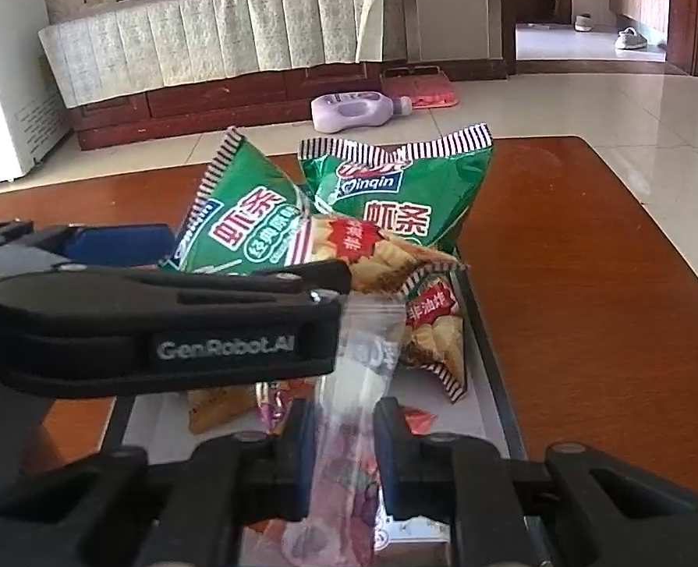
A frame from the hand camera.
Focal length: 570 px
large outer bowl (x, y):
Large outer bowl not found.
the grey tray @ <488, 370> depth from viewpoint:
24.8 centimeters.
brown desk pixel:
<643, 290>
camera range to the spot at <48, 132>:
196.0 centimeters.
